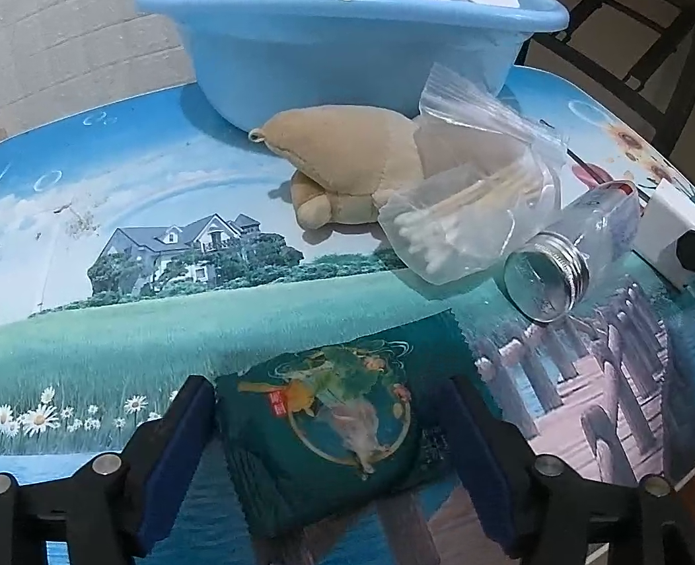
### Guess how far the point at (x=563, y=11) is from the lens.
15.3 cm, roughly.

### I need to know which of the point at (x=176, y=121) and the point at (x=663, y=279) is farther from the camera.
the point at (x=176, y=121)

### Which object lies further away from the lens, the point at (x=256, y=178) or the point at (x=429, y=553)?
The point at (x=256, y=178) is the more distant one.

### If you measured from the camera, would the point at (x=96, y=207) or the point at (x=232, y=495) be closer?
The point at (x=232, y=495) is in front.

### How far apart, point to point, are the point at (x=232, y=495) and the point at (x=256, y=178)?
The distance is about 15.0 cm.

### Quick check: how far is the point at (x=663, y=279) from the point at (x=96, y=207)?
The distance is about 30.5 cm.

